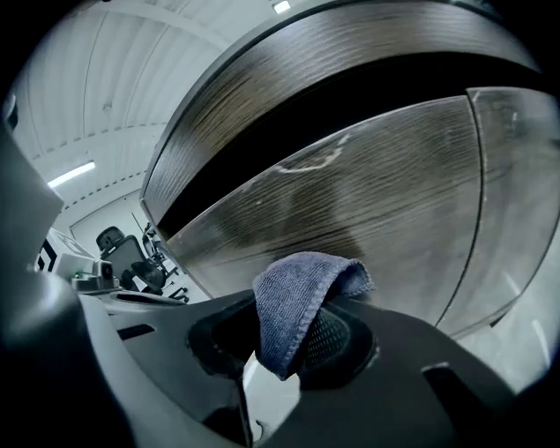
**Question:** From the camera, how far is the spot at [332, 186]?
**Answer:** 7.8 cm

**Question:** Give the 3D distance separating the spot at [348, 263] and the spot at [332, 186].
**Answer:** 5.2 cm

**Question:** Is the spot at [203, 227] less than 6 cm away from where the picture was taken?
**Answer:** no

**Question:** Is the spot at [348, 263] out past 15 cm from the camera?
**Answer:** no

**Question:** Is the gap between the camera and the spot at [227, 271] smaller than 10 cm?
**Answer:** no

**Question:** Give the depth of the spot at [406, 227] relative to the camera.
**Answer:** 7.2 cm

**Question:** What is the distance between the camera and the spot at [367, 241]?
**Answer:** 8.6 cm

